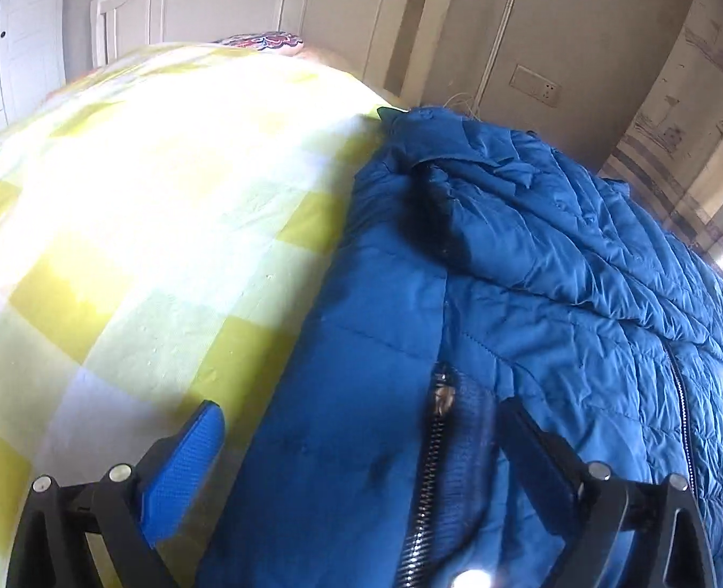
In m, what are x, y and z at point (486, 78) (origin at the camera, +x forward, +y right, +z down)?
(0.811, 0.384, -0.673)

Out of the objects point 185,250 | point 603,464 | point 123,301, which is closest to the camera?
point 603,464

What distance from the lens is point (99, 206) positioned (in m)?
0.140

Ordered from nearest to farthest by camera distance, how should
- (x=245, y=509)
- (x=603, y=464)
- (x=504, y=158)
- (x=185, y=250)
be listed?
1. (x=603, y=464)
2. (x=245, y=509)
3. (x=185, y=250)
4. (x=504, y=158)

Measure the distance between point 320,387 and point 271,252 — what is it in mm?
91

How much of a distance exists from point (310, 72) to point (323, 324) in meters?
0.348

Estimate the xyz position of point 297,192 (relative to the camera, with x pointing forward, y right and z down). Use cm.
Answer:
(21.8, -4.4, -7.1)

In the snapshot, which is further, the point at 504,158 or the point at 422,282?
the point at 504,158

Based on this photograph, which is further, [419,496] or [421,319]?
[421,319]

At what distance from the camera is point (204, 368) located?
0.421 feet

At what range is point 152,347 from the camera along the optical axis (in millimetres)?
127

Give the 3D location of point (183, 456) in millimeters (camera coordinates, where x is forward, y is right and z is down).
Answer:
(74, -50, 44)

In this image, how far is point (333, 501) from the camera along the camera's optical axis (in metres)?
0.091

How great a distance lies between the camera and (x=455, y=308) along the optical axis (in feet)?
0.512

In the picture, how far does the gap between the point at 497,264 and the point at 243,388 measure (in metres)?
0.133

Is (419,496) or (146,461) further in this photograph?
(419,496)

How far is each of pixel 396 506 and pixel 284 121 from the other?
30.3 centimetres

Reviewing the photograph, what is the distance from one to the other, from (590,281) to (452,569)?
0.562 feet

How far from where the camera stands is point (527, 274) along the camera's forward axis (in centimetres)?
16.0

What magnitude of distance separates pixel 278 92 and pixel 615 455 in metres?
0.388

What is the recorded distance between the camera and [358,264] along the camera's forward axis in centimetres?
15.7

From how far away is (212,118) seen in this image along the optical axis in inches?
8.56

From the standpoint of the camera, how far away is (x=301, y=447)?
101mm
